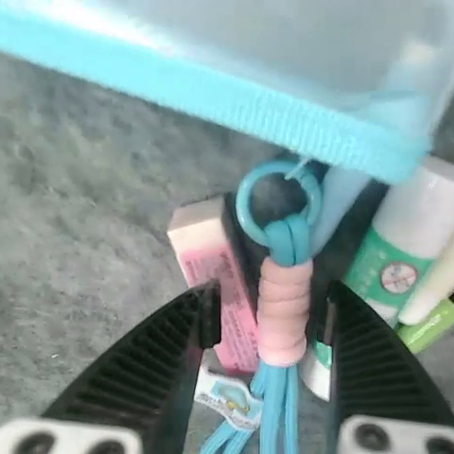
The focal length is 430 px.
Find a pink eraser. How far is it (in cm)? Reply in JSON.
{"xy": [201, 227], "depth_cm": 12.5}
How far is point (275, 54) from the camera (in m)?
0.125
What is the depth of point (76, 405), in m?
0.082
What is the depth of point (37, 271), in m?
0.151
